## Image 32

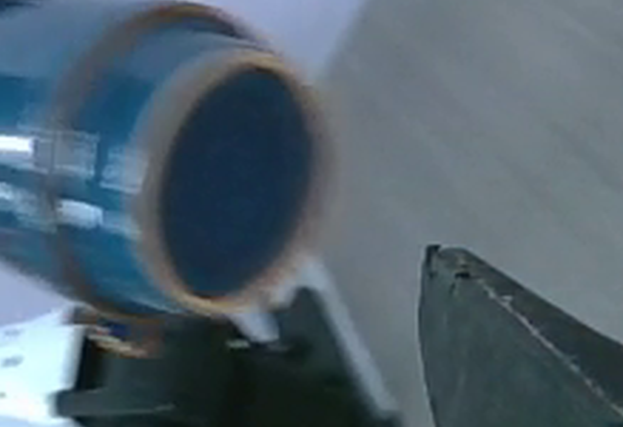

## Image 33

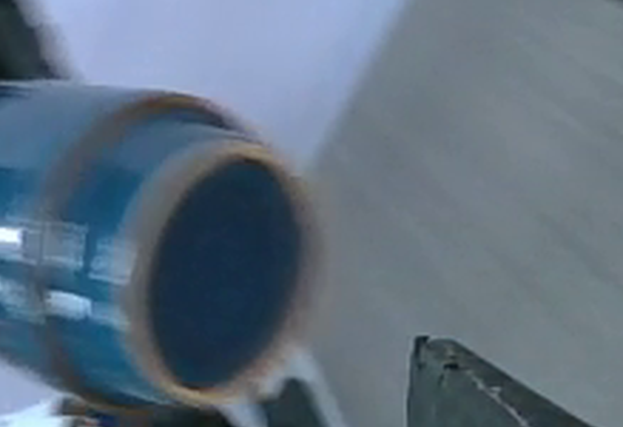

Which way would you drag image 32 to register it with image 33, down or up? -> Down.
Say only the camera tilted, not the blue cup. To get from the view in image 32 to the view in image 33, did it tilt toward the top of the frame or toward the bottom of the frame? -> Toward the top of the frame.
